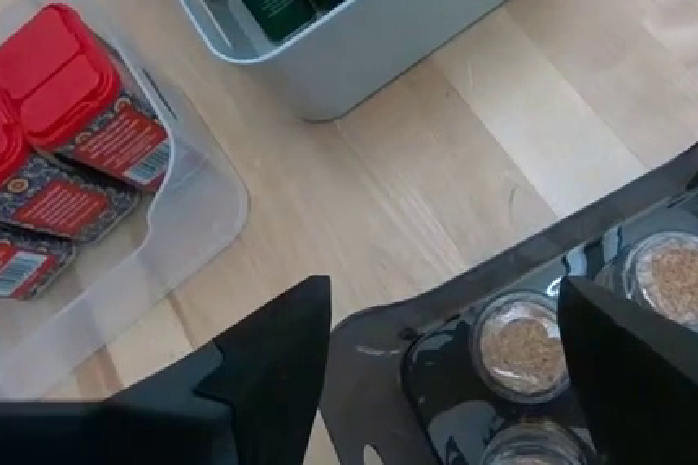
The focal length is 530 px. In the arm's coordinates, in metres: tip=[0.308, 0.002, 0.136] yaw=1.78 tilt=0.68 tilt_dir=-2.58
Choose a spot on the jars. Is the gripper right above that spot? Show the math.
Jars: pixel (518, 345)
Going straight down, the gripper lands at: (497, 322)
Gap right in the image ≈ 0.007 m
Gap up in the image ≈ -0.009 m
Image right, in the arm's axes = (cos(yaw), sin(yaw)) = (cos(1.78), sin(1.78)) = (-0.208, 0.978)
Image up, in the arm's axes = (-sin(yaw), cos(yaw)) = (-0.978, -0.208)
Move = gap right * image right + gap up * image up = 0.007 * (-0.208, 0.978) + (-0.009) * (-0.978, -0.208) = (0.007, 0.009) m
Goal = tip + move = (0.308, 0.002) + (0.007, 0.009) = (0.315, 0.011) m
Length of the move = sqrt(0.007^2 + 0.009^2) = 0.011 m
Lined up (within 0.02 m)? 0.011 < 0.02, so yes
